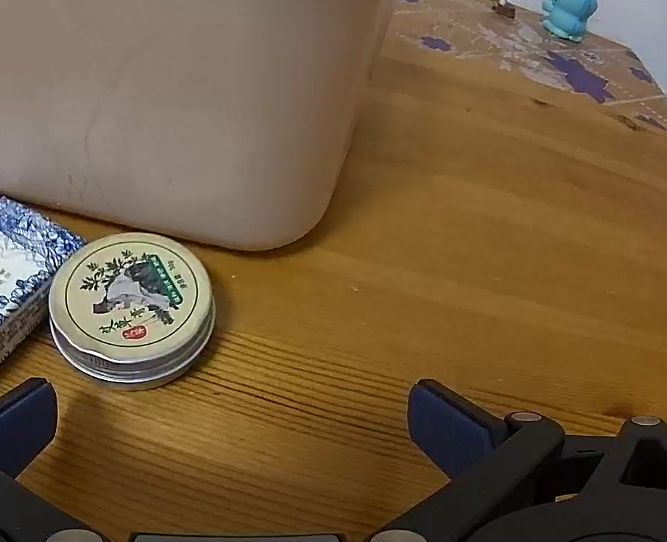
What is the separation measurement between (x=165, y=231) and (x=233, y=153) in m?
0.053

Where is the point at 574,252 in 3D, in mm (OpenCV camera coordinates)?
(119, -8, 252)

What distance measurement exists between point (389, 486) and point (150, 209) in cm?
12.4

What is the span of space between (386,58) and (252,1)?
0.251 meters

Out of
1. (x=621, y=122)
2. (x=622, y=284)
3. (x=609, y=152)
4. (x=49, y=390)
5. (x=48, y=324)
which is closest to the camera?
(x=49, y=390)

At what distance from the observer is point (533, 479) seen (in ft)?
0.263

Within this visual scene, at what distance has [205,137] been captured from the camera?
0.160 meters

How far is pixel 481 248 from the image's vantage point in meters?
0.241

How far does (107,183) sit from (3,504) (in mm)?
142

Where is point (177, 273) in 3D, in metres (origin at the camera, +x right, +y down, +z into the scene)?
(-0.050, 0.001, 0.173)

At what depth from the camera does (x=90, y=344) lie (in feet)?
0.489

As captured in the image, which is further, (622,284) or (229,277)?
(622,284)

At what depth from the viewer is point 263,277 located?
0.206 m

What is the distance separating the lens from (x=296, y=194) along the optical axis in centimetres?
18.6

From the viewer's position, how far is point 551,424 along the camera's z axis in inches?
3.69

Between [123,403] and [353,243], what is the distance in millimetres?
113

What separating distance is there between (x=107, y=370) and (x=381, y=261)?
4.61 inches

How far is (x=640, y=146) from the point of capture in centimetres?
35.4

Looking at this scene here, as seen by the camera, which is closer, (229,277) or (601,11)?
(229,277)

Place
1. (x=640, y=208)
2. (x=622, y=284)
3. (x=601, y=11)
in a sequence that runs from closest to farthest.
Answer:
(x=622, y=284) → (x=640, y=208) → (x=601, y=11)

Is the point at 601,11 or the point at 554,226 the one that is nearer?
the point at 554,226

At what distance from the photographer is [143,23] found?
0.129 meters

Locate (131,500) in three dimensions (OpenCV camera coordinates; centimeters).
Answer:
(-5.6, 6.6, 14.0)
